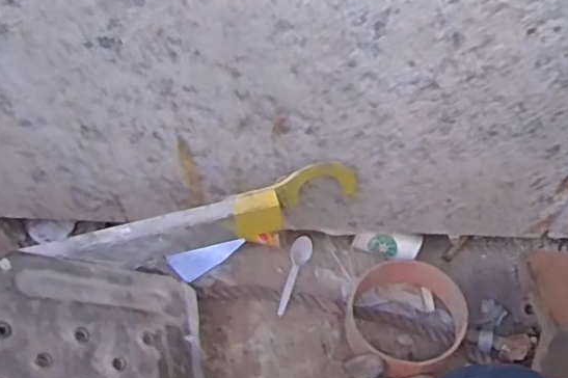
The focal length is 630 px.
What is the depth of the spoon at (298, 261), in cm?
93.8
